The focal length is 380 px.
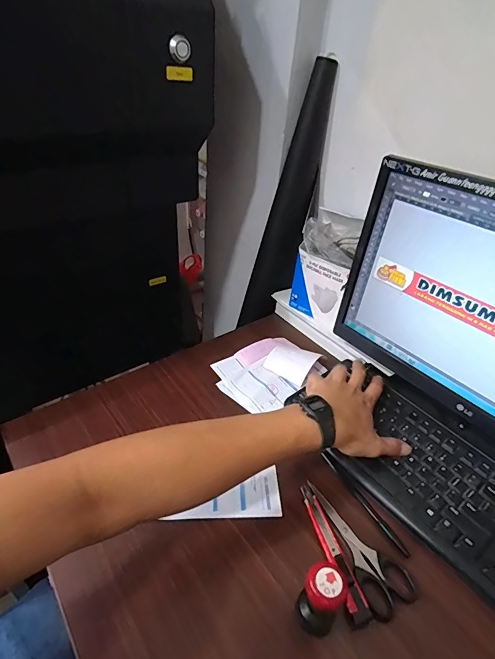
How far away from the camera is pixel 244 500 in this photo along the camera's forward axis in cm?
45.7

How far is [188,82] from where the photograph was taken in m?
0.546

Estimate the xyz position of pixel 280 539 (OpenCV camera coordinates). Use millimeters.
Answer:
(37, 237, 424)

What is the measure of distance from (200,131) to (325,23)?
251 mm

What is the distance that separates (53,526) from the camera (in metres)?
0.282

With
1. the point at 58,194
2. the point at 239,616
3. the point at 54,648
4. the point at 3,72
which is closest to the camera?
the point at 239,616

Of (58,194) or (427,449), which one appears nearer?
(427,449)

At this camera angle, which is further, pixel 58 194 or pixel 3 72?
pixel 58 194

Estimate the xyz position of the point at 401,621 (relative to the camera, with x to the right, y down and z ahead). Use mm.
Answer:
(152, 289, 372)

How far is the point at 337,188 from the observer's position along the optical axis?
2.165 feet

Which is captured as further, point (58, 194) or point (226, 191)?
point (226, 191)

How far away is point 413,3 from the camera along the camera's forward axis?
0.468m

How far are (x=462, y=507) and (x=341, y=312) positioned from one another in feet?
0.987

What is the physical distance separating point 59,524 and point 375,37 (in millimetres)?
689

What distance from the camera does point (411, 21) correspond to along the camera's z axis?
1.564ft

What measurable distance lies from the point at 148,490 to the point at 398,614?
283mm

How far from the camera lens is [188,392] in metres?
0.626

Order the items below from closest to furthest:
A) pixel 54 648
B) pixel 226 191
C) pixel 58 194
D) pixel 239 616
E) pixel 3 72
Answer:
pixel 239 616 → pixel 3 72 → pixel 54 648 → pixel 58 194 → pixel 226 191

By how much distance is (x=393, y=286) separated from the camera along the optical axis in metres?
0.517

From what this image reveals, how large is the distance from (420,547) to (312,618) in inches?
5.88

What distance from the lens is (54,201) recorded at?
604 mm

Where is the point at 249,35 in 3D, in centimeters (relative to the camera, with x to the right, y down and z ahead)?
(0.3, -51.3, 65.6)

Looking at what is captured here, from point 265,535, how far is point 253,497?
45mm
